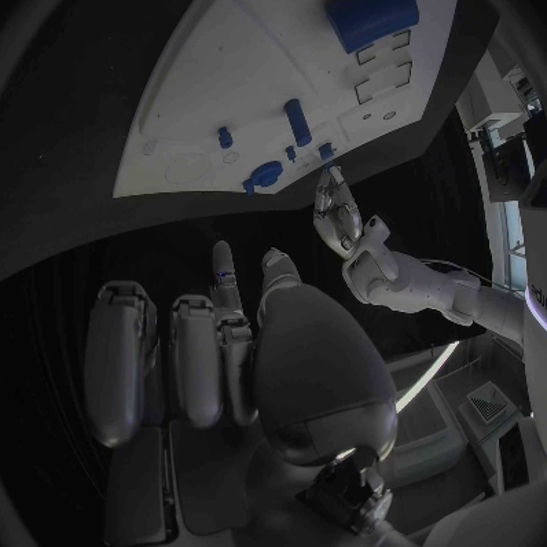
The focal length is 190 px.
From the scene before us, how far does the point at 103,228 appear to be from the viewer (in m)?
0.22

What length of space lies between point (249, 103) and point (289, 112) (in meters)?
0.04

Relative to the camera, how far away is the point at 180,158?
0.621ft

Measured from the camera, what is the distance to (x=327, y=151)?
28.8 centimetres

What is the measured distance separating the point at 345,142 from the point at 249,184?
19.5 centimetres

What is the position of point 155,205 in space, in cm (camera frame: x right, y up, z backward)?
(-19.2, 9.3, -26.1)

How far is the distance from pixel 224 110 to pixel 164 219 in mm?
256

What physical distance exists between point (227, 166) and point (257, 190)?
163 millimetres

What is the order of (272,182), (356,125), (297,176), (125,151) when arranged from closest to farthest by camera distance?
(125,151) → (356,125) → (272,182) → (297,176)

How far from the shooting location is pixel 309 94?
0.15 metres

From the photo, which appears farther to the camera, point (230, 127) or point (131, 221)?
point (131, 221)

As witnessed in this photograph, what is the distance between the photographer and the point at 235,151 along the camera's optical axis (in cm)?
22.4

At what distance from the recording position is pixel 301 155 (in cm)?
31.5

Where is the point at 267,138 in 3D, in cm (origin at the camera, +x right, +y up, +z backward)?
(-0.7, 13.7, -21.2)

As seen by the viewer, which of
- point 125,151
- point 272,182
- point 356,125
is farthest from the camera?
point 272,182

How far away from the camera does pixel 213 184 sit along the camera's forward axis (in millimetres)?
295

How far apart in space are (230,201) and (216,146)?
0.774 feet

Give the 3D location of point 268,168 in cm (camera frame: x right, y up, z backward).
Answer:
(-0.7, 14.5, -30.1)

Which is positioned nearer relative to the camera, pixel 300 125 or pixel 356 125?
pixel 300 125

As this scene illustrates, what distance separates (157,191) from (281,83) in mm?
203

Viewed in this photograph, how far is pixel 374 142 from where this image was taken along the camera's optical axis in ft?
1.17

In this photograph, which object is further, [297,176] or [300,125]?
[297,176]

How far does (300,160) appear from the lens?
0.33 metres
